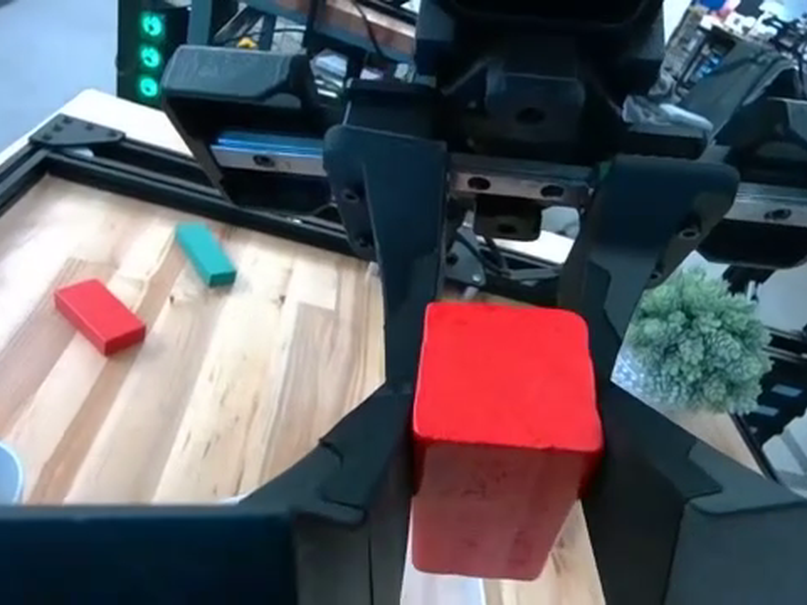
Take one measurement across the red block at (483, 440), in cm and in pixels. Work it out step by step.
True size ≈ 2.9 cm
Endpoints: (414, 437), (600, 446)
Size in the image = √((600 - 414)² + (446 - 437)²) = 186 px
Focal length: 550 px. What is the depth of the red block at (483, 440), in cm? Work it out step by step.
Depth = focal length × true size / size in the image = 550 × 2.9 / 186 = 8.6 cm
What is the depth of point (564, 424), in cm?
8.6
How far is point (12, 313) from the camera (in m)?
0.371
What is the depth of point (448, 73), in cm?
15.4
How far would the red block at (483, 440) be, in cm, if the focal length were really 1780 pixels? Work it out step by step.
Depth = focal length × true size / size in the image = 1780 × 2.9 / 186 = 27.8 cm
